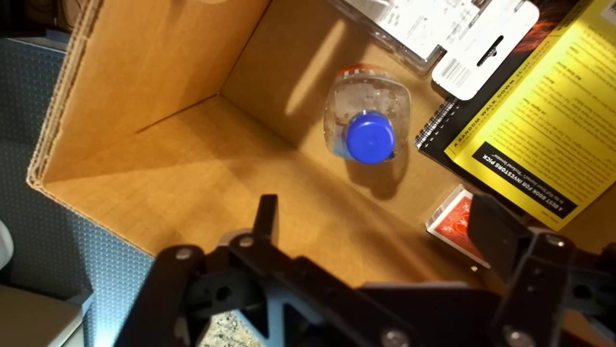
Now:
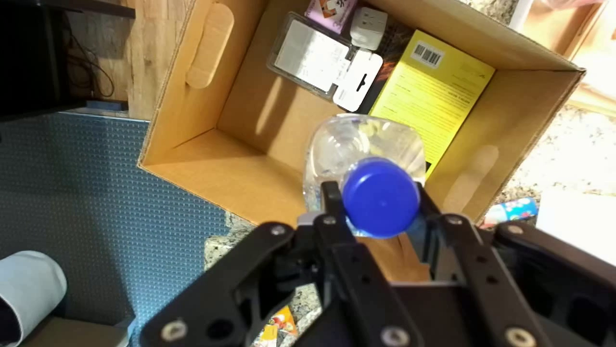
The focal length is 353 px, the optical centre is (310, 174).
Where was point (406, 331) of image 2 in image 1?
on the gripper
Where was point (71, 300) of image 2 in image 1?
[18, 266]
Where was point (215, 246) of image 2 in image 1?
hidden
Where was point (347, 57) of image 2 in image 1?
[476, 1]
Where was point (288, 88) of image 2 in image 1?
[355, 41]
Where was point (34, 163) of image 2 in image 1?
out of view
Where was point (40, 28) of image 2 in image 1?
out of view
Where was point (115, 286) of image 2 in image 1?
[71, 257]
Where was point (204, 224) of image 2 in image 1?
hidden
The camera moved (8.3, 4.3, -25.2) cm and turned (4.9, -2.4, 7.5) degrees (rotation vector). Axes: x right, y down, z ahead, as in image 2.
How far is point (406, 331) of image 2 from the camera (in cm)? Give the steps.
Match in image 1: it moves with the camera, so can't triangulate
Depth by eye: about 7.1 cm
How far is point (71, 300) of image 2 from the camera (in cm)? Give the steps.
Match in image 1: (18, 266)
Lens distortion: small
With the camera's turn undone = (18, 266) rotated by (-4.9, 2.4, -7.5) degrees = (50, 332)
Parallax in y = 332 - 300 = 32 px
Pixels from centre = 332 - 174 = 158 px
Depth = (focal length * move down - pixels from centre * move ahead) / parallax = (353 * 4.3 - 158 * (-25.2)) / 32 = (1517.9 - (-3981.6)) / 32 = 5499.5 / 32 = 171.9 cm
